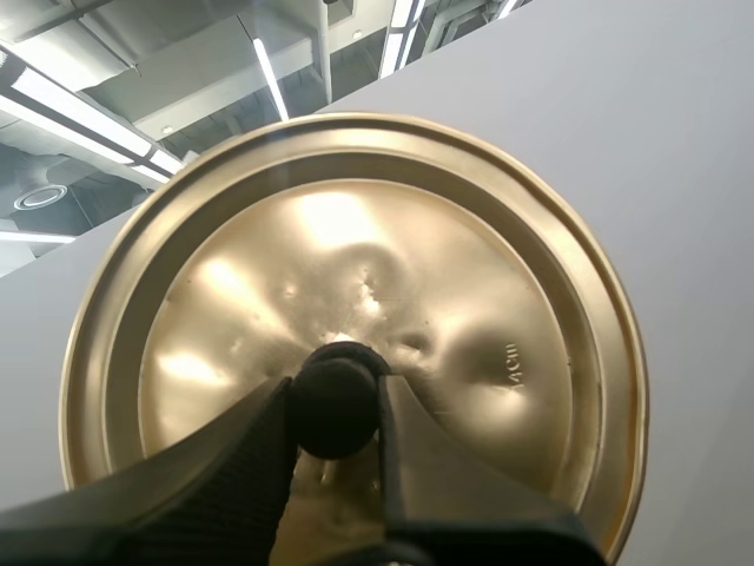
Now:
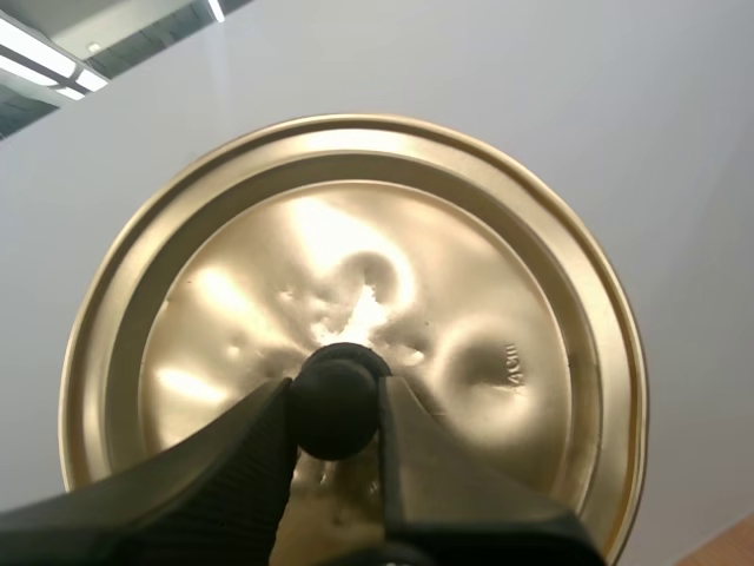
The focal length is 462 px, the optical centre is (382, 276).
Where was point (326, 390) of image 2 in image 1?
moved
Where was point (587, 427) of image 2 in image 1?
moved
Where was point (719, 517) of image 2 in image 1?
out of view
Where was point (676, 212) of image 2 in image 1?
out of view
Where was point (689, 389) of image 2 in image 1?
out of view
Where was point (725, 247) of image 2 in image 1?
out of view
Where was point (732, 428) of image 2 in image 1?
out of view
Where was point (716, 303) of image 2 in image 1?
out of view
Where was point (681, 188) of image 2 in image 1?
out of view
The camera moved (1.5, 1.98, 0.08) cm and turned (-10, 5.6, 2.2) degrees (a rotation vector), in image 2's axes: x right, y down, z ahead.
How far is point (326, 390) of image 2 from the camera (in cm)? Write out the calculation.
Same point in image 1: it moved, so can't triangulate
Depth ≈ 11.6 cm
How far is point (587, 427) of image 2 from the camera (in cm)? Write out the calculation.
Same point in image 1: it moved, so can't triangulate
Depth ≈ 13.3 cm
